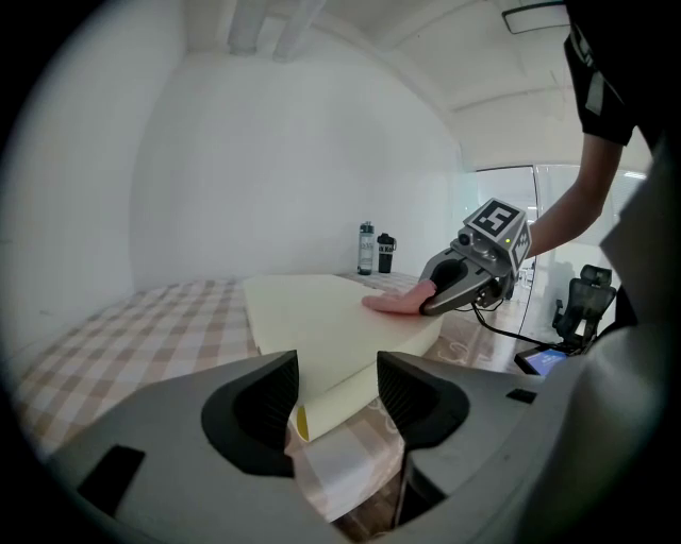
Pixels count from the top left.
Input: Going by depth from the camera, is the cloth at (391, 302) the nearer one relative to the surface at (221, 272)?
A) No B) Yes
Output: B) Yes
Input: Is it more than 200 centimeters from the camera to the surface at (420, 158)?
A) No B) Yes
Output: A) No
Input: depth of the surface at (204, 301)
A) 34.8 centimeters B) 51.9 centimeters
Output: A) 34.8 centimeters
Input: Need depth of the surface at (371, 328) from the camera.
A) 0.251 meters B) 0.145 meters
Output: B) 0.145 meters
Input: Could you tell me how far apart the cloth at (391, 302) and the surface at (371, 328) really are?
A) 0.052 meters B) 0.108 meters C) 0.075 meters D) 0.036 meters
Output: C) 0.075 meters
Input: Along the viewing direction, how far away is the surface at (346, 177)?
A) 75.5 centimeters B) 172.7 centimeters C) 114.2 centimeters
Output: A) 75.5 centimeters
